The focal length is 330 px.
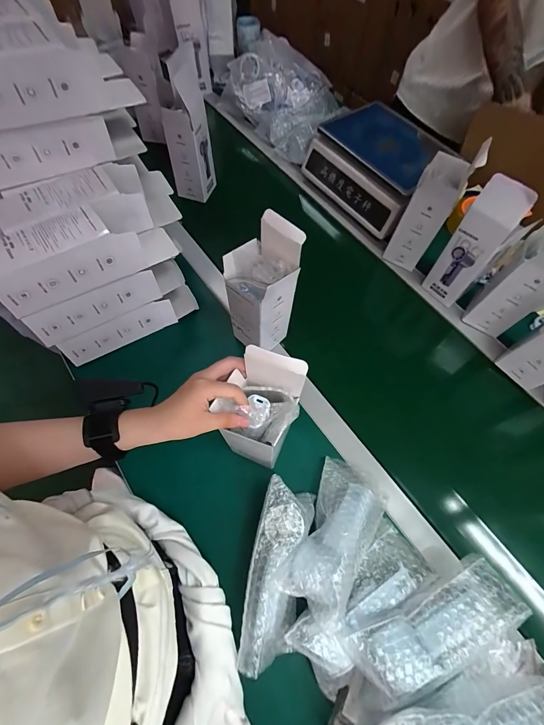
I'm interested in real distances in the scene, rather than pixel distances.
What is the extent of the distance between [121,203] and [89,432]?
34.4 cm

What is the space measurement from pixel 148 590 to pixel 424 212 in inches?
26.86

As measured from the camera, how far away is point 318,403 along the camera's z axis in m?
0.572

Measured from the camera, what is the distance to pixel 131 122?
1.814 feet

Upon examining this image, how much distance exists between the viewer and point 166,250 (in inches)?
20.36

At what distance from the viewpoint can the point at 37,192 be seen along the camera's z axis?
47.2cm

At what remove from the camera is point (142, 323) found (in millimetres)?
588

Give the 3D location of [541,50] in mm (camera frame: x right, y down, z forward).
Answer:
(594, -688, 723)

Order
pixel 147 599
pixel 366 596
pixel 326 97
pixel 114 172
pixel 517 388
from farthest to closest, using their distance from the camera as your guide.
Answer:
pixel 326 97
pixel 517 388
pixel 114 172
pixel 366 596
pixel 147 599

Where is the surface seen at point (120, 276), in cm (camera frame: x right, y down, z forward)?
(-22.8, -13.0, 49.3)

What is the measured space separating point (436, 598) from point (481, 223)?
1.739ft

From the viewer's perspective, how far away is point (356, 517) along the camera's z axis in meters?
0.438

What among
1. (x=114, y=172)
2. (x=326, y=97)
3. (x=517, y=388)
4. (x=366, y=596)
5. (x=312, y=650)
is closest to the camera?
(x=312, y=650)

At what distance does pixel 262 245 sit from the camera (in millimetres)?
470

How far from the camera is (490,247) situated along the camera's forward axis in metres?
0.531

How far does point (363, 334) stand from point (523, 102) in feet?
1.935

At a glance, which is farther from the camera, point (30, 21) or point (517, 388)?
point (517, 388)

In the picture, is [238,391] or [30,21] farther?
[30,21]

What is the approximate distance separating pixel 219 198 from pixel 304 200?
507mm

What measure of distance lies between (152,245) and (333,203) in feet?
1.523

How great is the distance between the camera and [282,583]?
0.389 meters

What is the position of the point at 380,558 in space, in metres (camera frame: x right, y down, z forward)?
(0.148, 0.266, 0.446)

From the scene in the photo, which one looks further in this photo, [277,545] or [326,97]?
[326,97]
